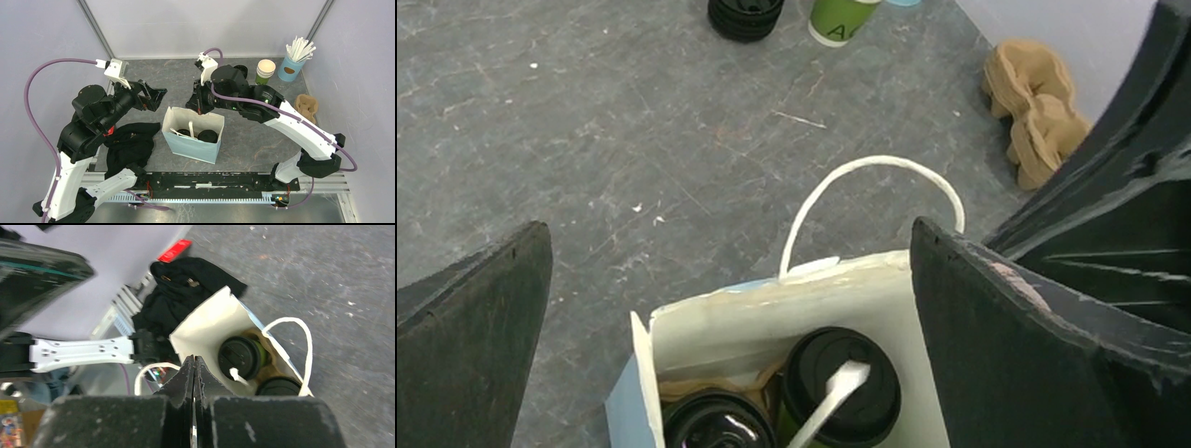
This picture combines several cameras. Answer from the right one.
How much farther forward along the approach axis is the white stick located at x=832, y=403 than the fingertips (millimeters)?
54 millimetres.
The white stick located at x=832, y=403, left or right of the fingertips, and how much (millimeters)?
Right 66 millimetres.
